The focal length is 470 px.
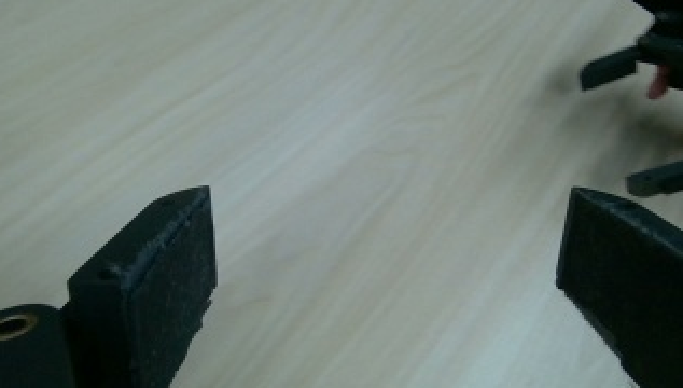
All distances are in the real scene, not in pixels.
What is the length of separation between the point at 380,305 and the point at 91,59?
246mm

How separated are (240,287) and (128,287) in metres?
0.204

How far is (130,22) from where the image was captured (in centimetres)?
32.8

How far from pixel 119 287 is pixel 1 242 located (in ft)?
0.788

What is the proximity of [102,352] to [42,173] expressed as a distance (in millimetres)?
249

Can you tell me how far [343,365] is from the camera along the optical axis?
0.836 feet

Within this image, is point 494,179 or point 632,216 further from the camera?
point 494,179

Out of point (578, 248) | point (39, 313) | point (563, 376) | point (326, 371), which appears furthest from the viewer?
point (563, 376)

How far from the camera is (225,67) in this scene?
327mm

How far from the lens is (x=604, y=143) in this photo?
1.196 feet

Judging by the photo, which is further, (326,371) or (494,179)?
(494,179)

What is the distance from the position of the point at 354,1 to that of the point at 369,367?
28.3 cm

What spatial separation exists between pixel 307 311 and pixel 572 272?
191mm

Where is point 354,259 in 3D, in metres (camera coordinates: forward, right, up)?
(0.283, 0.008, -0.039)

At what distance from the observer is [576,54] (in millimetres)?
405

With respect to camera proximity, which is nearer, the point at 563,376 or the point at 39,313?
the point at 39,313

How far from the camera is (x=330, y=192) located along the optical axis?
0.983ft

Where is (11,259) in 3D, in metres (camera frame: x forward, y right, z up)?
(0.246, -0.173, -0.034)

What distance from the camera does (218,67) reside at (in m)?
0.326

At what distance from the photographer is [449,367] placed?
26.5cm

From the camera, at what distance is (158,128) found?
29.6 centimetres

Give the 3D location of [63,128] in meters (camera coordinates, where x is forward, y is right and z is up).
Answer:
(0.284, -0.169, 0.040)

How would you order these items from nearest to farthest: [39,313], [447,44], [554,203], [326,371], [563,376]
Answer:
[39,313], [326,371], [563,376], [554,203], [447,44]
